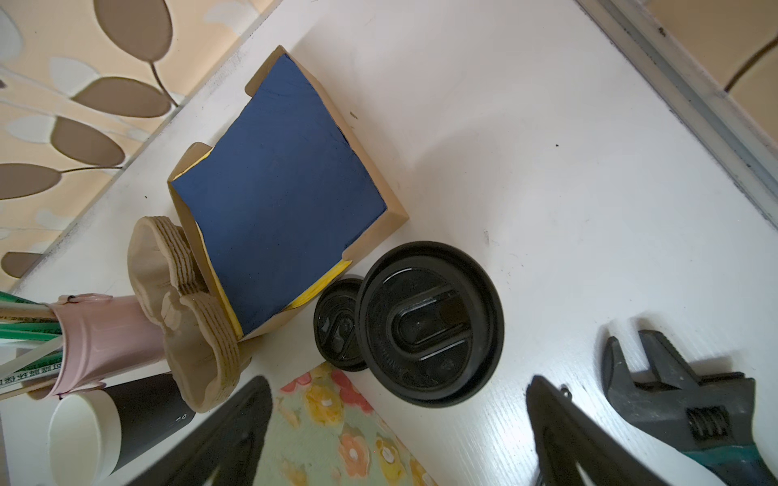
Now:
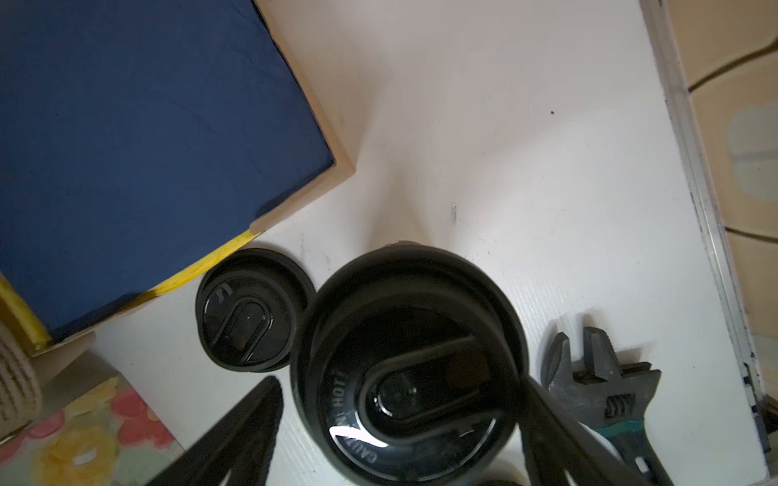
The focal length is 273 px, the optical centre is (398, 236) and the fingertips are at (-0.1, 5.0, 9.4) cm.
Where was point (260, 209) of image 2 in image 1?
[347, 243]
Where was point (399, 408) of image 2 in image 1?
[412, 335]
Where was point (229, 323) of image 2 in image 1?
[332, 330]
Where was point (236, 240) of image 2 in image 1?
[337, 266]
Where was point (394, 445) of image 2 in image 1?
[411, 359]
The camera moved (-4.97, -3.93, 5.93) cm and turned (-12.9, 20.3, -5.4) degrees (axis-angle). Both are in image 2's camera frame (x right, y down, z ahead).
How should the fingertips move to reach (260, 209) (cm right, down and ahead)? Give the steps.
In image 1: (347, 243)
Lens distortion: small
Without the rotation = (347, 243) rotated by (12.9, -20.3, 5.4) degrees = (234, 166)
Disparity in y = 166 - 209 = -43 px
Pixels from centre = 166 - 236 = -70 px
Depth = (focal length × move down - pixels from centre × move ahead) / disparity = (273 × (-3.93) - (-70) × 5.93) / (-43) = (-1072.89 - (-415.1)) / (-43) = -657.79 / (-43) = 15.3 cm
Right of the camera = (x - centre x) × depth / focal length = (260 - 398) × 15.3 / 273 = -7.7 cm
Down from the camera = (y - centre y) × depth / focal length = (209 - 236) × 15.3 / 273 = -1.5 cm
From the fingertips = (right, down, depth) - fingertips = (-7.7, -1.5, 15.3) - (-0.1, 5.0, 9.4) = (-7.6, -6.5, 5.9) cm
Would closing now pinch that exact spot? no
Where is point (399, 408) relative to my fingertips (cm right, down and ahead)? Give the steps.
In image 1: (412, 335)
Lens distortion: small
Without the rotation = (412, 335) rotated by (12.9, -20.3, 5.4) degrees = (308, 269)
Disparity in y = 269 - 408 = -139 px
Pixels from centre = 269 - 236 = 33 px
Depth = (focal length × move down - pixels from centre × move ahead) / disparity = (273 × (-3.93) - 33 × 5.93) / (-139) = (-1072.89 - 195.69) / (-139) = -1268.58 / (-139) = 9.1 cm
Right of the camera ≈ 0.0 cm
Down from the camera ≈ 5.4 cm
From the fingertips = (right, down, depth) - fingertips = (0.0, 5.4, 9.1) - (-0.1, 5.0, 9.4) = (0.1, 0.4, -0.3) cm
Would closing now pinch that exact spot? yes
